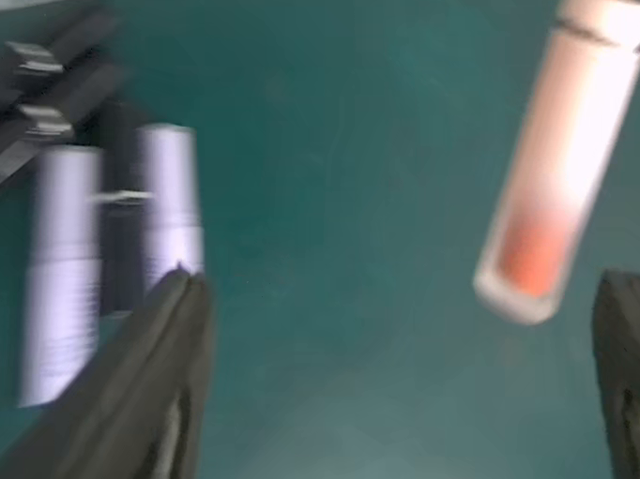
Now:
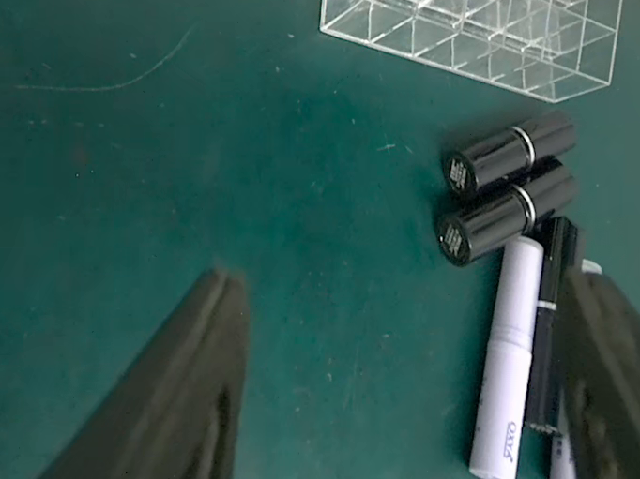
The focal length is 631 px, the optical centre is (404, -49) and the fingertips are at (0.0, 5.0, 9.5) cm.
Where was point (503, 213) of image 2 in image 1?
[10, 140]
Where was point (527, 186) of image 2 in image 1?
[45, 97]
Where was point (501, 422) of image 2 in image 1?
[45, 345]
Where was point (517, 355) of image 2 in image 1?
[67, 270]
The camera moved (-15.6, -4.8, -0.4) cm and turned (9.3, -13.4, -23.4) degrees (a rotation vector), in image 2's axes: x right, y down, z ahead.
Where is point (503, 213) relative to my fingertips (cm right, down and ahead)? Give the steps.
In image 1: (10, 140)
Lens distortion: small
With the camera's turn undone = (10, 140) rotated by (-9.3, 13.4, 23.4) degrees = (121, 91)
Shift in x = 121 - 503 = -382 px
Pixels from centre = 121 - 404 = -283 px
Depth = (focal length · move right - pixels from centre · move ahead) / shift = (631 · (-15.6) - (-283) · (-0.4)) / (-382) = (-9843.6 - 113.2) / (-382) = -9956.8 / (-382) = 26.1 cm
Right of the camera ≈ 4.1 cm
Down from the camera ≈ 10.1 cm
From the fingertips = (right, down, depth) - fingertips = (4.1, 10.1, 26.1) - (0.0, 5.0, 9.5) = (4.1, 5.1, 16.6) cm
Would closing now pinch that exact spot? no
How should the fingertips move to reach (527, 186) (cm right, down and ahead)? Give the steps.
In image 1: (45, 97)
Lens distortion: small
With the camera's turn undone = (45, 97) rotated by (-9.3, 13.4, 23.4) degrees = (165, 68)
Shift in x = 165 - 527 = -362 px
Pixels from centre = 165 - 404 = -239 px
Depth = (focal length · move right - pixels from centre · move ahead) / shift = (631 · (-15.6) - (-239) · (-0.4)) / (-362) = (-9843.6 - 95.6) / (-362) = -9939.2 / (-362) = 27.5 cm
Right of the camera ≈ 5.4 cm
Down from the camera ≈ 9.6 cm
From the fingertips = (right, down, depth) - fingertips = (5.4, 9.6, 27.5) - (0.0, 5.0, 9.5) = (5.4, 4.6, 18.0) cm
Would closing now pinch that exact spot? no
